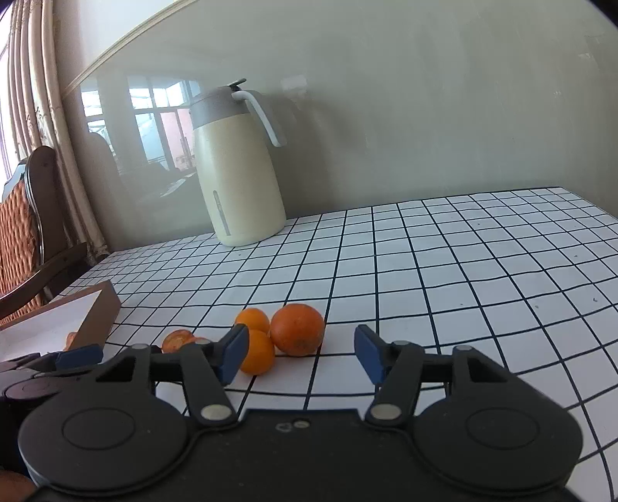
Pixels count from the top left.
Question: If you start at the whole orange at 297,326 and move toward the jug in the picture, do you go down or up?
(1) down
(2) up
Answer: 2

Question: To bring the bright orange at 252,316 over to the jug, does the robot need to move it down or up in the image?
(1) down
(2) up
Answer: 2

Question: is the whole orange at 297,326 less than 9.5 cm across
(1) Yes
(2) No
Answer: 1

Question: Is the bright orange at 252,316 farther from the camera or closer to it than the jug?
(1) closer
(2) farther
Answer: 1

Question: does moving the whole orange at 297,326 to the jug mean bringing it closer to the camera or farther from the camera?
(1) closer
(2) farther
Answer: 2

